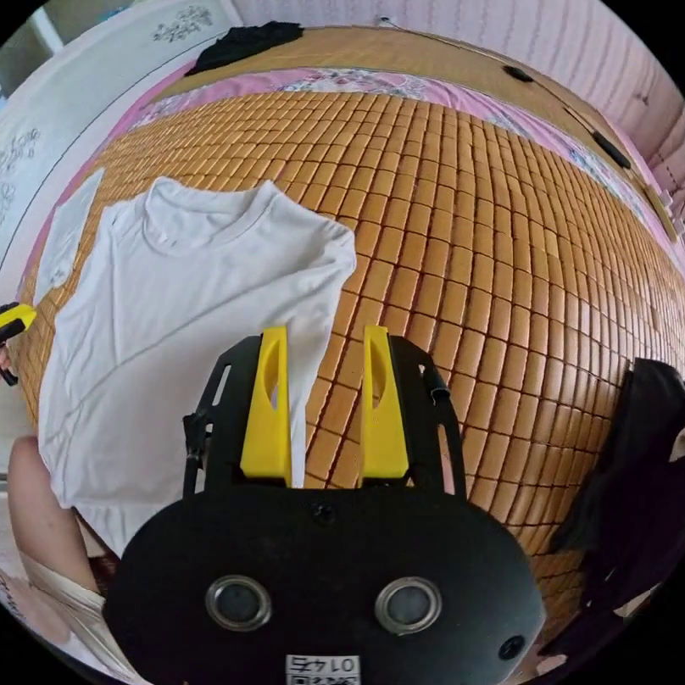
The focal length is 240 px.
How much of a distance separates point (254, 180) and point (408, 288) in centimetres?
28.2

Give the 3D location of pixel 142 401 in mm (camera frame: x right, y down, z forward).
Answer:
(-245, 77, 224)

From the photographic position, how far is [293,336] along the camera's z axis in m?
0.233

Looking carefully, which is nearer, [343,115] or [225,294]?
[225,294]

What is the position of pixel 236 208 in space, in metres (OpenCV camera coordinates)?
(-0.142, -0.182, 0.271)

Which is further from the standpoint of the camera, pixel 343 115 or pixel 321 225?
pixel 343 115

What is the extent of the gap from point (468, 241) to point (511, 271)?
0.066m

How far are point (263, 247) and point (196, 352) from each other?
144 millimetres

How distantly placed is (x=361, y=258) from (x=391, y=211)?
0.263 feet

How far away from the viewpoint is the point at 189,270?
0.846 feet

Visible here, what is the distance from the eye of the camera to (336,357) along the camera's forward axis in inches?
9.53

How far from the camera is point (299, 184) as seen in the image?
0.289m

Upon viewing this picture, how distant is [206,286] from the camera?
0.827ft

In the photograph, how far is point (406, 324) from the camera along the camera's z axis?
0.242 meters

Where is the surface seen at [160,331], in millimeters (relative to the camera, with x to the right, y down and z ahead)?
(-226, -12, 244)

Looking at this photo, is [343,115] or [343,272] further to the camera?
[343,115]

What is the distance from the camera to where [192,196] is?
283mm

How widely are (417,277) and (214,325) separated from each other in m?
0.231

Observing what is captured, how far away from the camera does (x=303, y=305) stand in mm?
240

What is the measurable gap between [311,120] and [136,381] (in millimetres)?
523

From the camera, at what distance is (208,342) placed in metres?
0.237
